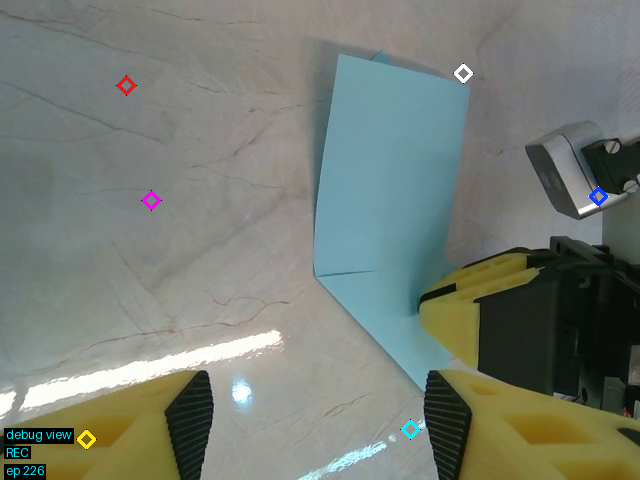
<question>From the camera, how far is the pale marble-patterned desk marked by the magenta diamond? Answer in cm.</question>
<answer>13 cm from the camera.</answer>
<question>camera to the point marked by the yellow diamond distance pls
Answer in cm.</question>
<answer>About 7 cm from the camera.</answer>
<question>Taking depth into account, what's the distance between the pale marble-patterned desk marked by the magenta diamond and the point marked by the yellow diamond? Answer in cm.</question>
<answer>8 cm or so.</answer>
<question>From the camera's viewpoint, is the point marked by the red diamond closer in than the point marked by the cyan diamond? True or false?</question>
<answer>True</answer>
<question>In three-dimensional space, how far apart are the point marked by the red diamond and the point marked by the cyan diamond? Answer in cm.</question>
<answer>Looks like 24 cm.</answer>
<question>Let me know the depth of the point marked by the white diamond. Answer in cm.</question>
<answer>It's 24 cm away.</answer>
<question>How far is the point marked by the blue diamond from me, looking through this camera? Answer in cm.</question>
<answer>It's roughly 17 cm from the lens.</answer>
